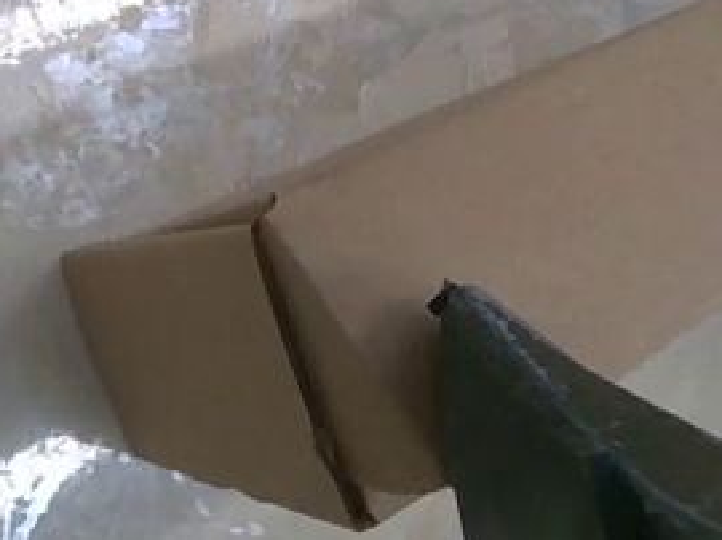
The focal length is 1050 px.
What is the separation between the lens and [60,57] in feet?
0.77

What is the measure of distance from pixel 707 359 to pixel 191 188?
0.618 feet

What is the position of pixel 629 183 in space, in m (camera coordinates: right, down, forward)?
(0.044, -0.015, 0.177)

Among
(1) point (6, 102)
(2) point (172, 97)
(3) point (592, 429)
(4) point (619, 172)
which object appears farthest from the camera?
(2) point (172, 97)

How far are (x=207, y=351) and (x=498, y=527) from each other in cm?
7.7

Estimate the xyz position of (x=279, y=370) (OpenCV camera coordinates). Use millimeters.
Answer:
(-13, 15, 160)

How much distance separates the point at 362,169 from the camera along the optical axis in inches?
6.34

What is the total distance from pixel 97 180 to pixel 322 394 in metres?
0.10

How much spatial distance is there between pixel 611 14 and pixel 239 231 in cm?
21.9

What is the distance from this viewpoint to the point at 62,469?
0.761 ft

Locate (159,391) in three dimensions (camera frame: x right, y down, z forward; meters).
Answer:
(-0.040, 0.024, 0.209)

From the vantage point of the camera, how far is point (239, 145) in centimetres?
25.9

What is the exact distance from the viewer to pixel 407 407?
14.7 centimetres

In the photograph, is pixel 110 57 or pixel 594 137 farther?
pixel 110 57

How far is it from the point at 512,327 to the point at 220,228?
0.06 metres

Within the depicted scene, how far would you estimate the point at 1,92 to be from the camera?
0.23 metres

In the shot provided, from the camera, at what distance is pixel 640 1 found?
344 millimetres

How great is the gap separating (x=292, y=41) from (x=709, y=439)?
0.630ft

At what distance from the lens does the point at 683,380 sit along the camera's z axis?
34.5 centimetres

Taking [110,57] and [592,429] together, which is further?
[110,57]

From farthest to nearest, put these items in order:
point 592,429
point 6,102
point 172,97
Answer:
point 172,97
point 6,102
point 592,429

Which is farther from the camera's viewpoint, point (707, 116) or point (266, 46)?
point (266, 46)

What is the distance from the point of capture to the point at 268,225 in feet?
0.49
